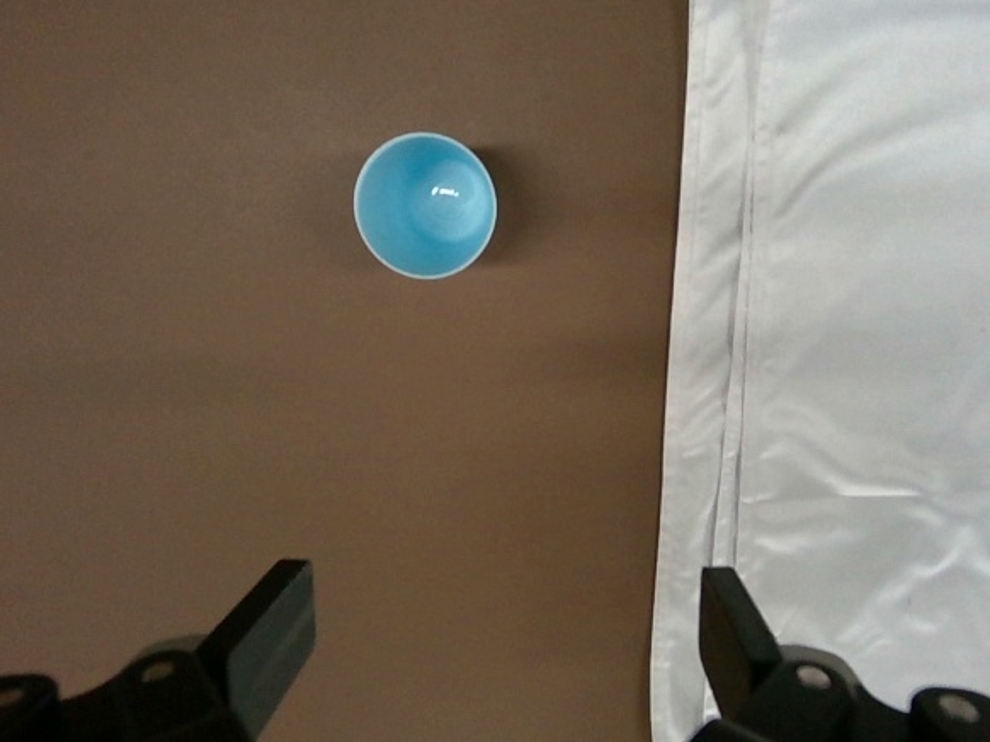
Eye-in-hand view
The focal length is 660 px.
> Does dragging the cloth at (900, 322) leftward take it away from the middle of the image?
no
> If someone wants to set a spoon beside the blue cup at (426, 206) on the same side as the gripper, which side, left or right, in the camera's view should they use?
right
